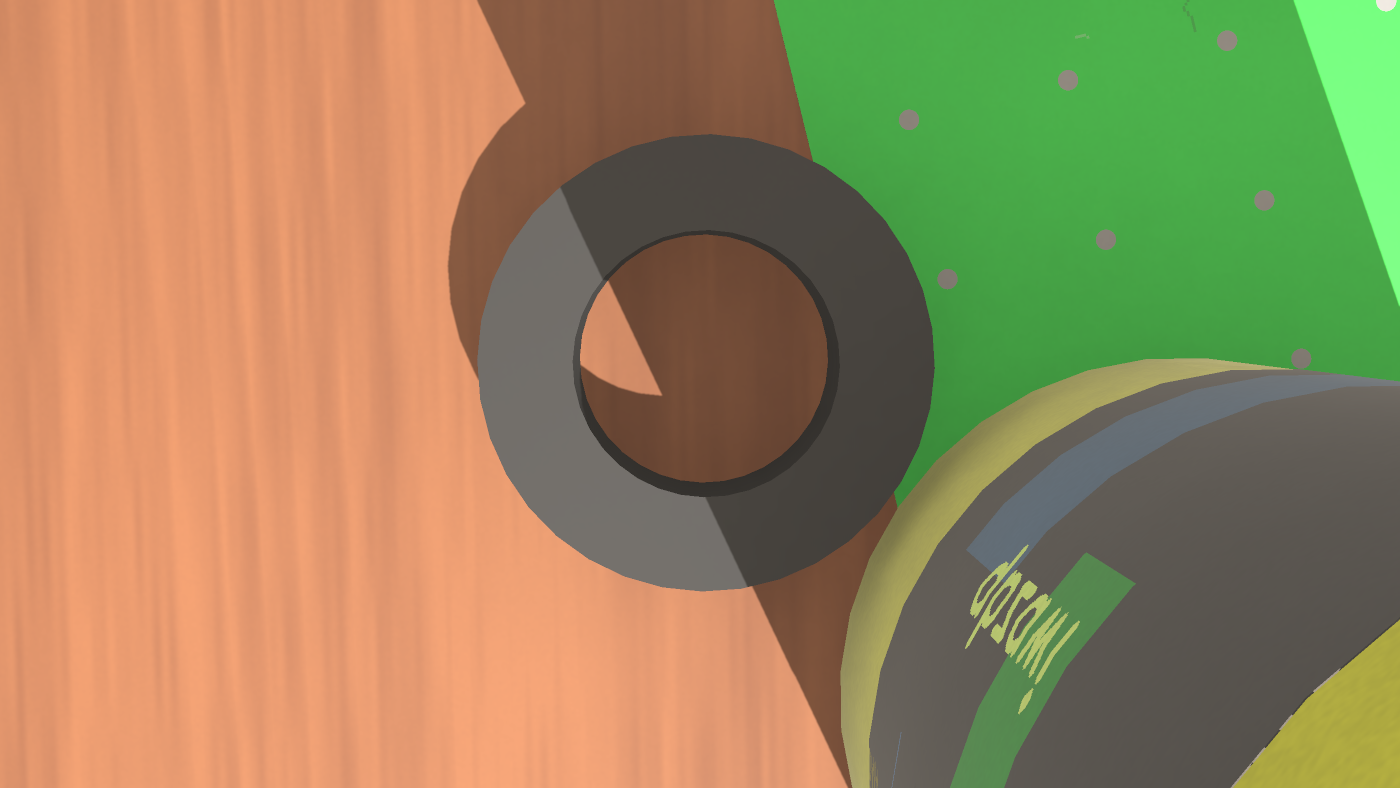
Between the surface at <658, 223> and the surface at <1385, 526>, the object deeper in the scene is the surface at <658, 223>.
Relative to the camera, the surface at <1312, 141> sits at a depth of 26cm.
Taking depth into account, the surface at <475, 51> and the surface at <1312, 141> are 11cm apart.
The camera sees the surface at <475, 51> at a depth of 26cm.
The surface at <867, 262> is at a depth of 24cm.
The actual distance between the surface at <864, 330> and the surface at <658, 223> is close to 3cm.
